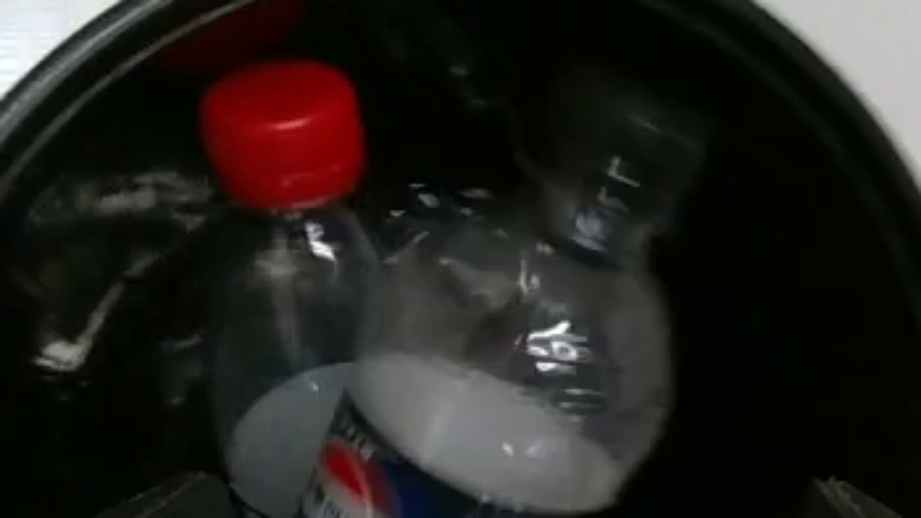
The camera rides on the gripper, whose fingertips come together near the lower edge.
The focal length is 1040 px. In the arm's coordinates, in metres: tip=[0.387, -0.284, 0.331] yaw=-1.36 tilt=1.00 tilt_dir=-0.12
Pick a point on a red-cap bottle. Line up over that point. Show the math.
Red-cap bottle: at (282, 119)
Going straight down, the gripper lands at: (323, 470)
Error right in the picture ~ -0.018 m
Error up in the picture ~ 0.071 m
Picture right, in the arm's axes = (cos(yaw), sin(yaw)) = (cos(-1.36), sin(-1.36)) = (0.209, -0.978)
Picture up, in the arm's axes = (-sin(yaw), cos(yaw)) = (0.978, 0.209)
Move = error right * picture right + error up * picture up = -0.018 * (0.209, -0.978) + 0.071 * (0.978, 0.209) = (0.066, 0.032) m
Target = tip + move = (0.387, -0.284) + (0.066, 0.032) = (0.453, -0.252) m
Distance to move = sqrt(0.066**2 + 0.032**2) = 0.073 m
Already lined up (within 0.02 m)? 0.073 >= 0.02, so no
